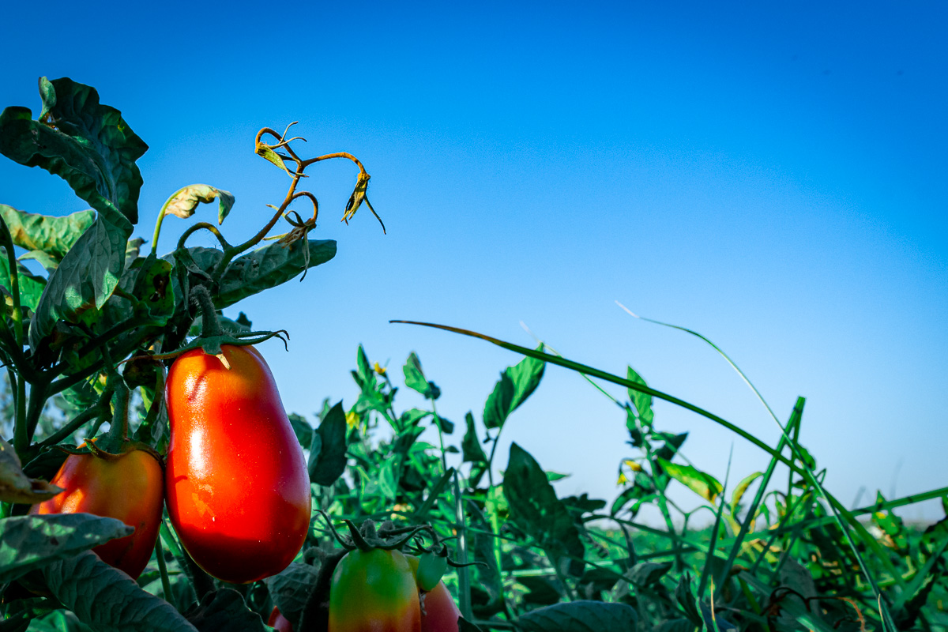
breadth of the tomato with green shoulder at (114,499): 0.052 meters
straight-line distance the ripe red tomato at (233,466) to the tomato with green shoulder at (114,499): 0.047 meters
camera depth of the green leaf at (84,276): 0.341 meters
